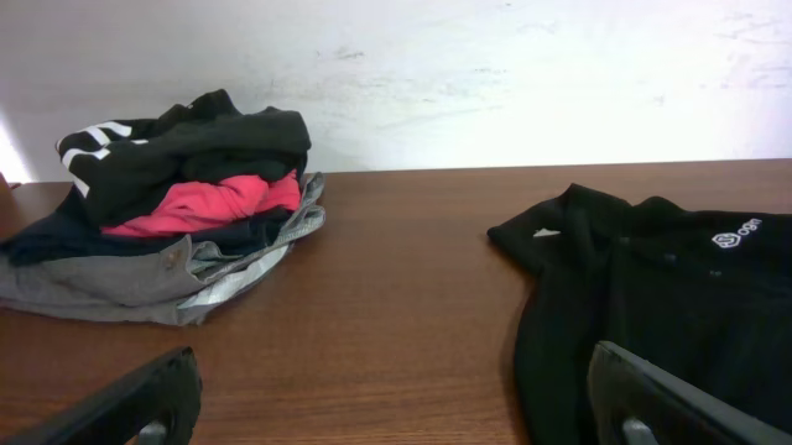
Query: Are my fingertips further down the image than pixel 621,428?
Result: No.
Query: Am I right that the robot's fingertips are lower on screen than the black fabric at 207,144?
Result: Yes.
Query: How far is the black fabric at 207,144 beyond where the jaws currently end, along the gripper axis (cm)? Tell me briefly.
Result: The black fabric at 207,144 is 29.4 centimeters ahead.
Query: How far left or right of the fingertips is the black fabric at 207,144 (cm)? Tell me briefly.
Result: 17.6 centimeters left, approximately.
